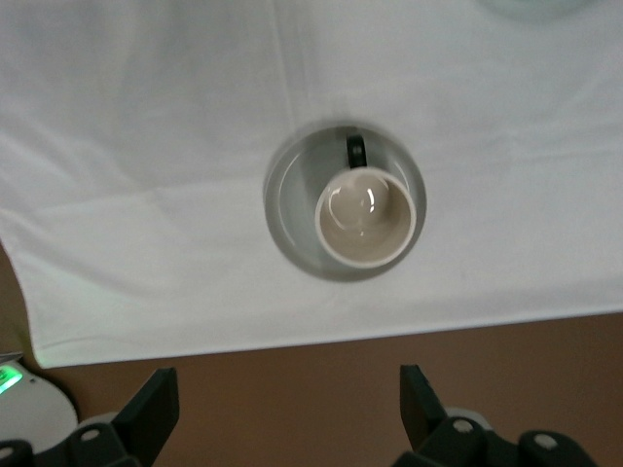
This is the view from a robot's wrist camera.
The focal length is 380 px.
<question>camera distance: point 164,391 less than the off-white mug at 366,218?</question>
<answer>Yes</answer>
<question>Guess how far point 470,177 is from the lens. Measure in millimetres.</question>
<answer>418 mm</answer>
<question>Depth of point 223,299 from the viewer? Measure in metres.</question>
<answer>0.487 m</answer>
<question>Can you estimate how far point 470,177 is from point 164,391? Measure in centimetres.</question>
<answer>38.3 cm</answer>
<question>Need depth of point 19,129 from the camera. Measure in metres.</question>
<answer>0.451 m</answer>
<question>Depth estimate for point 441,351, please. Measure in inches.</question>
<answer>19.2 in</answer>
